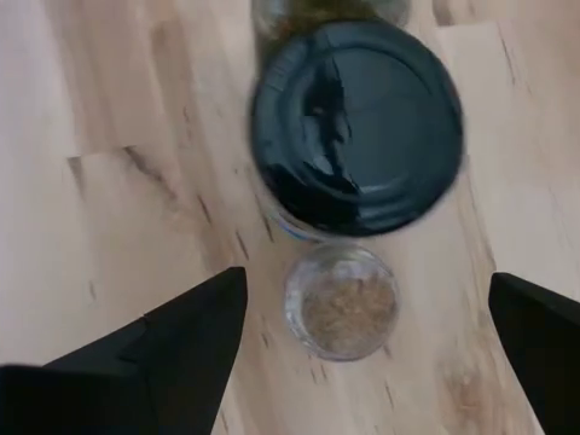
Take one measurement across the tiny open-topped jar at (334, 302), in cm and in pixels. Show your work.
True size ≈ 3.5 cm
Opposite edges: (284, 302), (398, 302)
Size in the image = 398 - 284 = 114 px
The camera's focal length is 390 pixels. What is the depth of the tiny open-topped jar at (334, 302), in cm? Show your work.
Distance from the camera = focal length · true size / size in the image = 390 · 3.5 / 114 = 12.0 cm
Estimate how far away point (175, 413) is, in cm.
6.9
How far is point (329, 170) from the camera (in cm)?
7.4
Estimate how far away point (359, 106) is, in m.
0.076
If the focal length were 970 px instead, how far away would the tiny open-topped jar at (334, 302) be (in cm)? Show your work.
Distance from the camera = focal length · true size / size in the image = 970 · 3.5 / 114 = 29.8 cm
